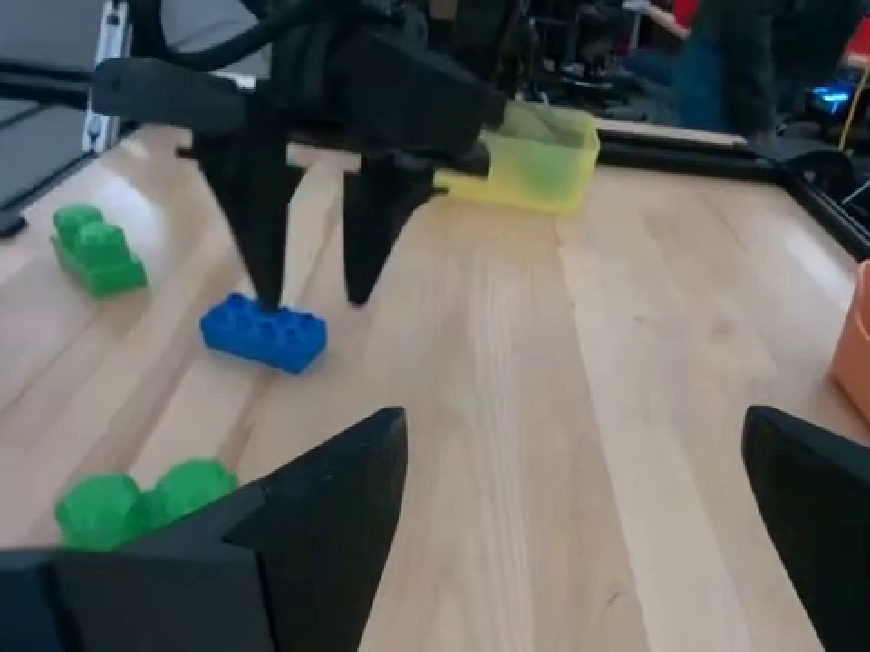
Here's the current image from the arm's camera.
Operator check: the green block at column 89, row 243 left or right of TCP?
left
Looking down the gripper's axis, how far ahead of the tips is the green block at column 89, row 243? [cm] No need to be exact.
25 cm
